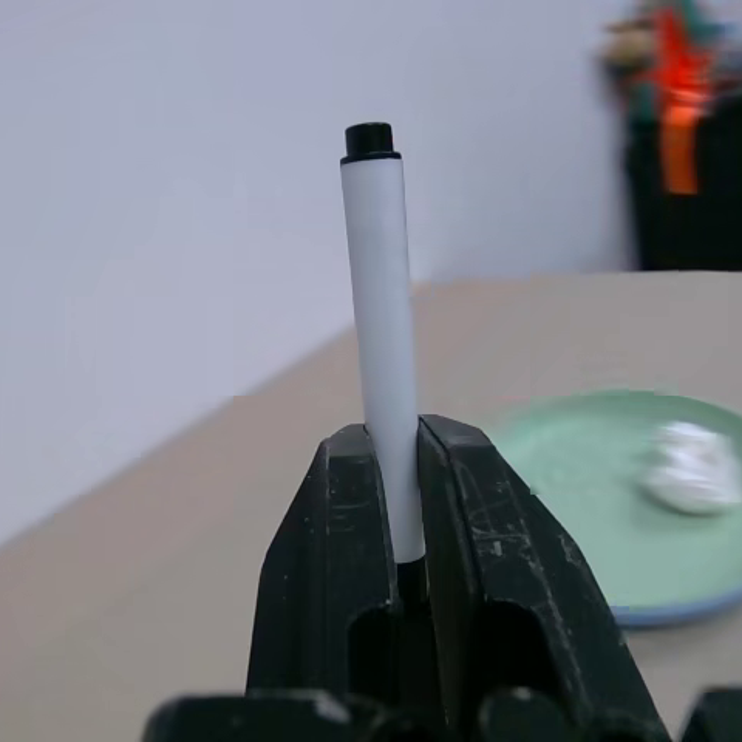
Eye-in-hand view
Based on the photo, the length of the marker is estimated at 7 centimeters.
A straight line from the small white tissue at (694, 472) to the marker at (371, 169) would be 35 centimeters long.
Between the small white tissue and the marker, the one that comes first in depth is the marker.
